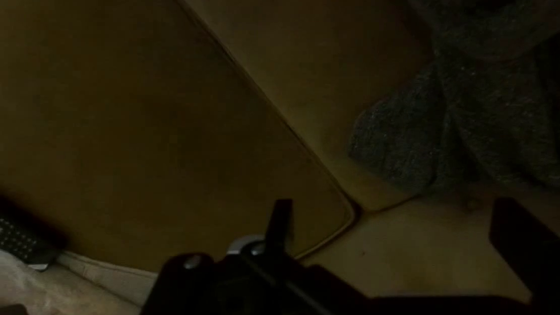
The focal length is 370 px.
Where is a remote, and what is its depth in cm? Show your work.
Pixel: (22, 244)
Endpoints: (13, 255), (36, 215)
Apparent span = sqrt((36 - 13)^2 + (255 - 215)^2) = 46 px
Actual span: about 5.8 cm
Depth = focal length * actual span / apparent span = 370 * 5.8 / 46 = 46.7 cm
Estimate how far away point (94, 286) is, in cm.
52.8
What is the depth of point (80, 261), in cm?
51.7
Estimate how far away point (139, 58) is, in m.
0.43
